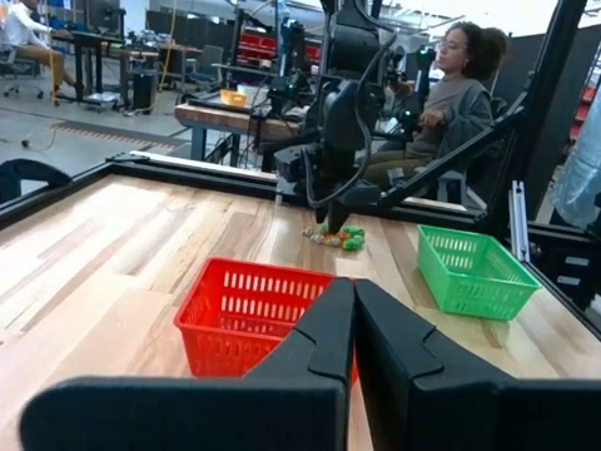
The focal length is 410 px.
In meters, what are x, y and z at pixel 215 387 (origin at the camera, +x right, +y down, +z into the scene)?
(-0.007, 0.014, 0.035)

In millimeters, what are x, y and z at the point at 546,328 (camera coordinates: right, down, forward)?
(295, 124, 468)

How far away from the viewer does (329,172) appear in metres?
0.56

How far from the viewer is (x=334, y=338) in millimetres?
70

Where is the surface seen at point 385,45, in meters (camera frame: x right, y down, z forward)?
(0.103, -0.219, 0.489)

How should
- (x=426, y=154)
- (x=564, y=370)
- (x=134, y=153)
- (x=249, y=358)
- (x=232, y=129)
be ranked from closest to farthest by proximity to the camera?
(x=249, y=358) < (x=564, y=370) < (x=134, y=153) < (x=232, y=129) < (x=426, y=154)

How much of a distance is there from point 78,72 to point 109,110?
0.60 m

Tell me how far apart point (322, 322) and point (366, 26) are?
528 mm

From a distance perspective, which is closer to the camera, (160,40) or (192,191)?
(192,191)

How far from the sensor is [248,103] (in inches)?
78.41

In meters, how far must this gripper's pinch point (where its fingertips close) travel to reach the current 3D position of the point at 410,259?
0.51

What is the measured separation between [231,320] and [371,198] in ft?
0.82

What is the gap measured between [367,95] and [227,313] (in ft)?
0.92

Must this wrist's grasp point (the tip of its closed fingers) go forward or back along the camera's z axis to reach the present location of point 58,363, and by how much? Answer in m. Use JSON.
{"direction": "forward", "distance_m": 0.209}

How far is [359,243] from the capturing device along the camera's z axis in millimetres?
608

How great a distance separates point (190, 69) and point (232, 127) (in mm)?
3753

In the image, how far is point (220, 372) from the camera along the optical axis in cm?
31.7

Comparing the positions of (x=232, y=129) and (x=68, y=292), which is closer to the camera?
(x=68, y=292)

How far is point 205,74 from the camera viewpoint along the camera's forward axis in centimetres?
500.9

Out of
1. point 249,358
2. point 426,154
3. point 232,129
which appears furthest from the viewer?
point 426,154

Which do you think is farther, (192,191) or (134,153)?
(134,153)

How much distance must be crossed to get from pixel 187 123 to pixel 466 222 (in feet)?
4.40

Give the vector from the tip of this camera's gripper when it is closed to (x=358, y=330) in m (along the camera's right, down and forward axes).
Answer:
(-0.003, 0.002, -0.023)

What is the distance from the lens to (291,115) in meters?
1.87

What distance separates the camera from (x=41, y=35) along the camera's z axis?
473.1 centimetres

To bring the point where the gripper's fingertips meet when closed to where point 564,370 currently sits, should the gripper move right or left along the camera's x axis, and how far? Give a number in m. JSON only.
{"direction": "right", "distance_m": 0.254}

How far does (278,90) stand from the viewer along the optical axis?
6.217 feet
